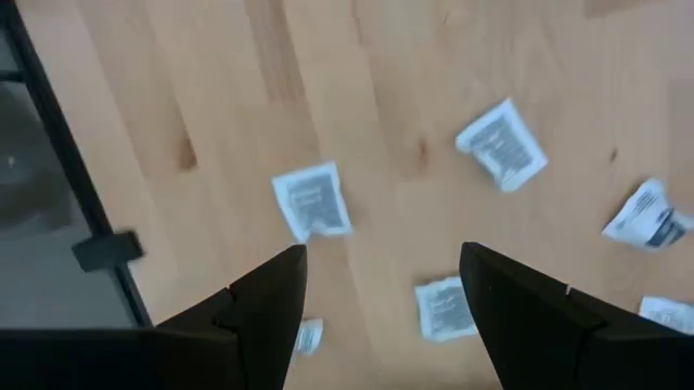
Tracing a straight line with your finger from the white paper packet @ (x=309, y=335) toward the small white packet @ (x=497, y=139), do you move left or right?
A) left
B) right
B
To swap the white paper packet @ (x=309, y=335) and the small white packet @ (x=497, y=139), which way should someone at the camera slide the small white packet @ (x=497, y=139), right or left?
A) right
B) left
B
In a y-up frame laid over the photo, is the y component of the offset vector from the white paper packet @ (x=309, y=335) toward the small white packet @ (x=497, y=139) negative or positive?
A) positive
B) negative
A
With sorted(objs, key=lambda o: -o.x), would the white printed packet @ (x=648, y=225) appear after or before a detection at the image's centre column?
A) after
B) before
B
